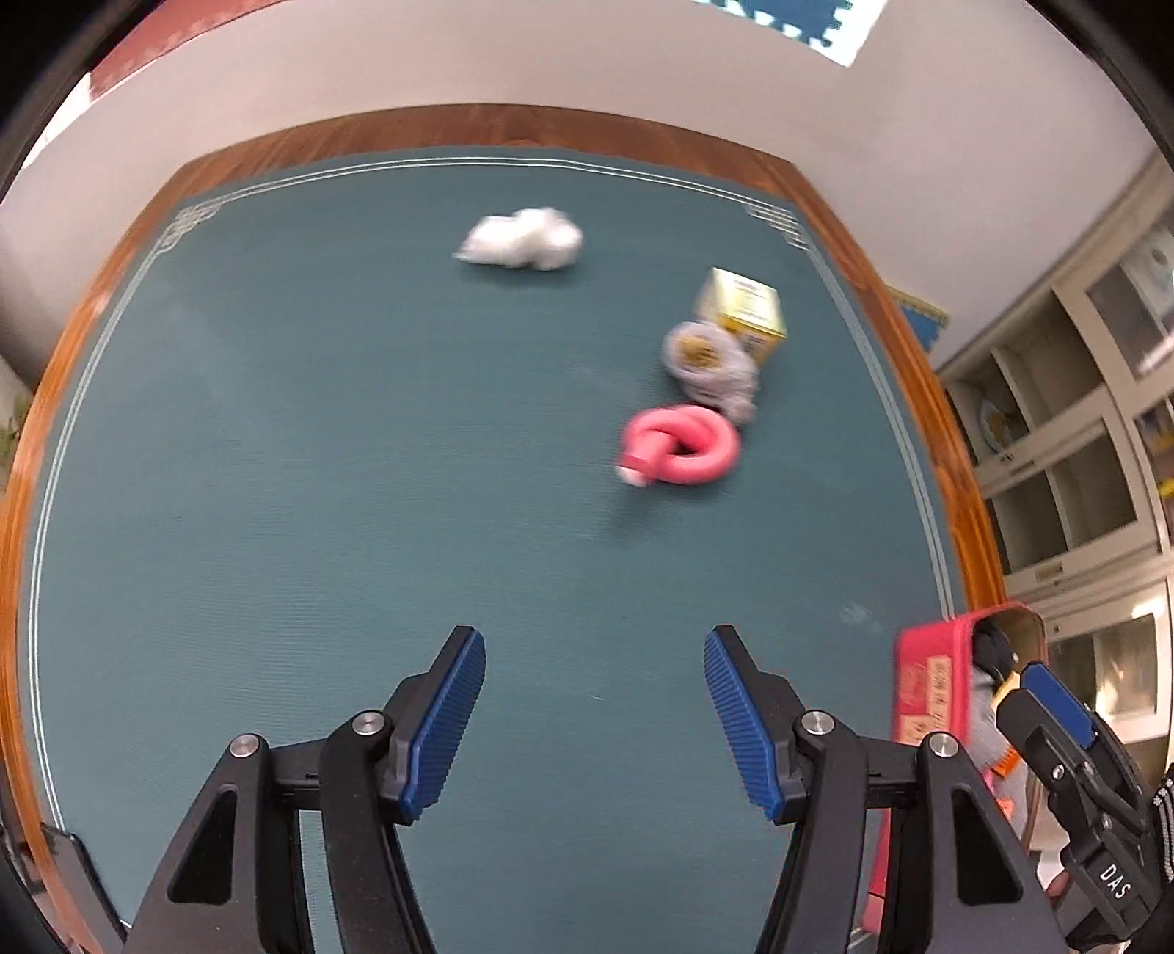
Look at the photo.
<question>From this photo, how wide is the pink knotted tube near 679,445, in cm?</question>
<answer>approx. 4.5 cm</answer>
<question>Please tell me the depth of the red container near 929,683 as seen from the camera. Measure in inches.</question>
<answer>approx. 8.5 in</answer>
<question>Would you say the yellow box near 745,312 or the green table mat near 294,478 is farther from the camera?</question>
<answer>the yellow box</answer>
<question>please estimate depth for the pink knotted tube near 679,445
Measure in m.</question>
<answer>approx. 0.251 m</answer>
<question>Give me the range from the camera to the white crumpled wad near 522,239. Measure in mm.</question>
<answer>approx. 262 mm</answer>
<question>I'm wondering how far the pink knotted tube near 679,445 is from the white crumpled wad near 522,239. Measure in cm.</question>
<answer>approx. 17.6 cm</answer>
